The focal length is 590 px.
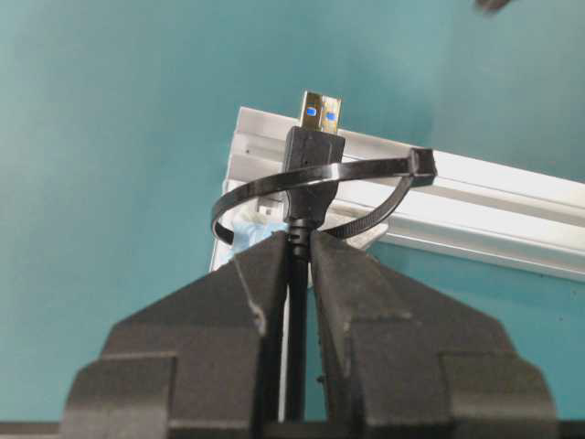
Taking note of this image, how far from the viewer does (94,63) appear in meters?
0.23

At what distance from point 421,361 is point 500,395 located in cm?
1.0

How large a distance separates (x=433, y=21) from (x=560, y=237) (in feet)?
0.39

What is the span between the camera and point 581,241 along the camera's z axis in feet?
0.70

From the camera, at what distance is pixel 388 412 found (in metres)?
0.07

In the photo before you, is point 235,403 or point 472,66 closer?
point 235,403

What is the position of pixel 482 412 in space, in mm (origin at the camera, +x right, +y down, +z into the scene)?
(22, 21, 68)

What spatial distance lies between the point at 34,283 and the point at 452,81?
0.616 feet

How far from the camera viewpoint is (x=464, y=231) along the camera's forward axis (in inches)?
8.19

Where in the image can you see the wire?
(311, 165)

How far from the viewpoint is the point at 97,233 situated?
208 millimetres

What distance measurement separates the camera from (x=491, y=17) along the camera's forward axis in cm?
27.8

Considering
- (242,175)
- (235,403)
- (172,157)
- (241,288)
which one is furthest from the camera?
(172,157)

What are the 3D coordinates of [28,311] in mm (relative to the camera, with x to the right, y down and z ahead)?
(-85, 27, 195)

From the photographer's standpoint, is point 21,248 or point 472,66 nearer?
point 21,248

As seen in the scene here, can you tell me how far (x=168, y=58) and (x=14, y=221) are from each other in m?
0.09

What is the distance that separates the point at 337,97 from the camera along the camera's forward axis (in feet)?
0.81

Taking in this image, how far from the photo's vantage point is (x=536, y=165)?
25.4 centimetres
